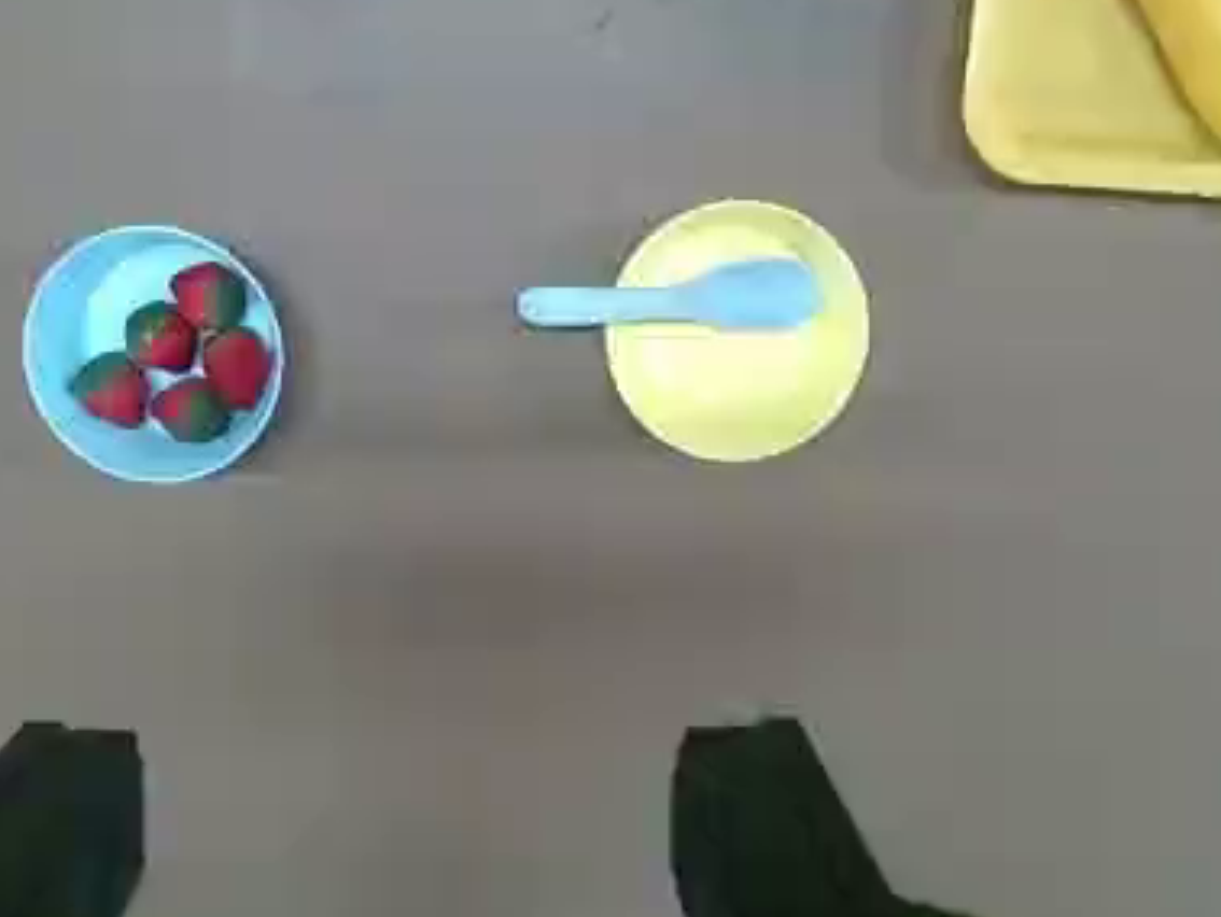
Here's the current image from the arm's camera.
Verify: width of the blue bowl @ <82, 305> > 6.8in?
1: Yes
2: No
-> 2
